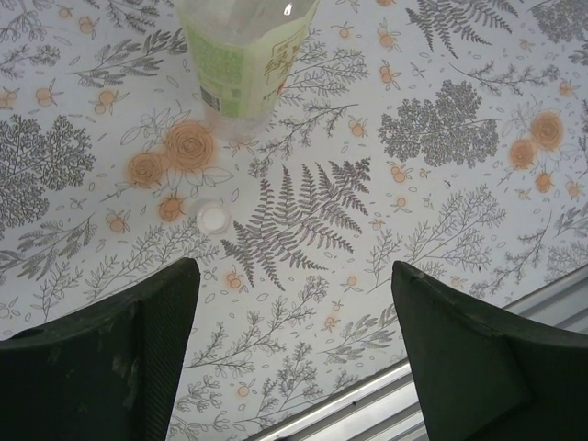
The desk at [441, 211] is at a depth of 35.2 centimetres.
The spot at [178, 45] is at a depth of 31.1 centimetres.
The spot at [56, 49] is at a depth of 29.3 centimetres.
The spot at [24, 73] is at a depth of 28.8 centimetres.
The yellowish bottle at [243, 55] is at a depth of 16.0 centimetres.
